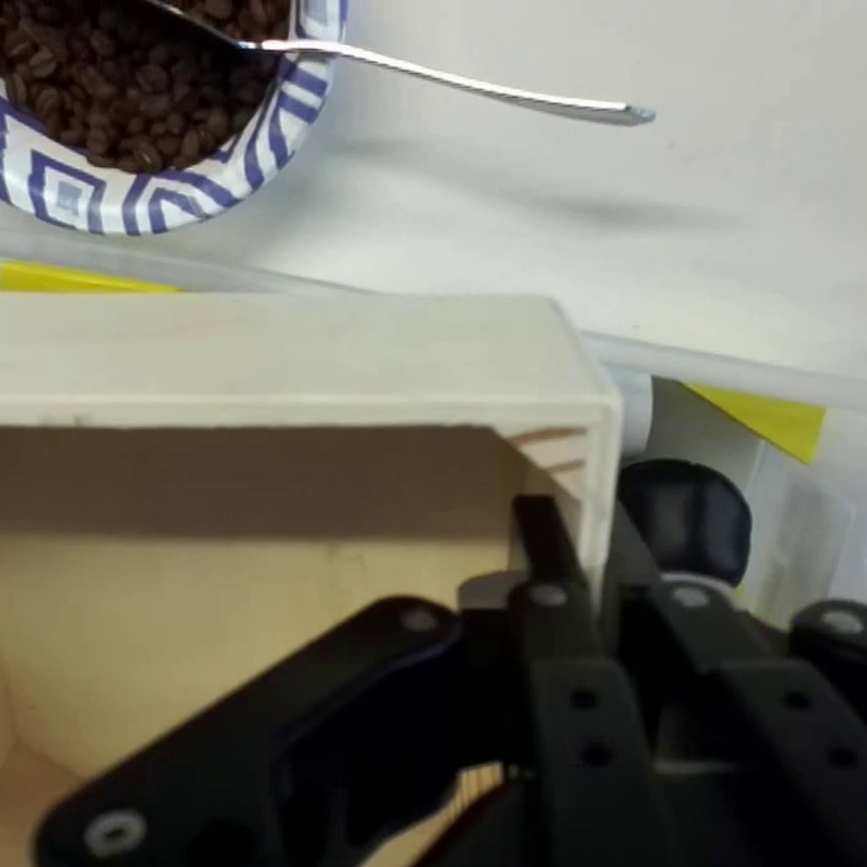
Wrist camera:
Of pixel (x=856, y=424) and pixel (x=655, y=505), pixel (x=655, y=505) is higher.
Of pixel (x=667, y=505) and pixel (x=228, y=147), pixel (x=228, y=147) is lower.
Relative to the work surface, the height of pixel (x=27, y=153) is 1.0 inches.
